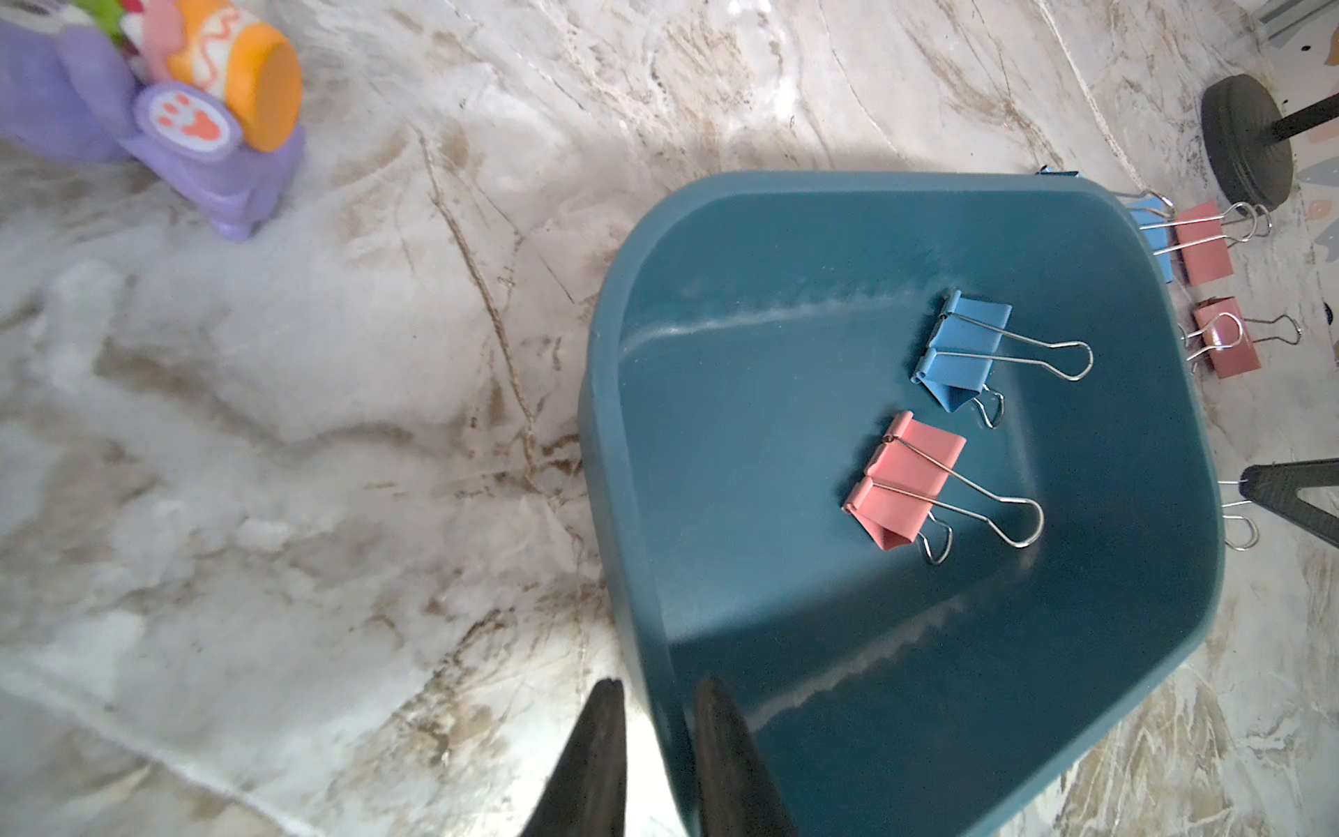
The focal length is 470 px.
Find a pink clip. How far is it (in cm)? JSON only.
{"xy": [890, 513], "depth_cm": 18.6}
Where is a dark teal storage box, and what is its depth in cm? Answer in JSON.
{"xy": [923, 684], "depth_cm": 16.9}
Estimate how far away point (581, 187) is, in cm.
16.6
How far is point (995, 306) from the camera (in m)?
0.21
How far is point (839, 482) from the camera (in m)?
0.19
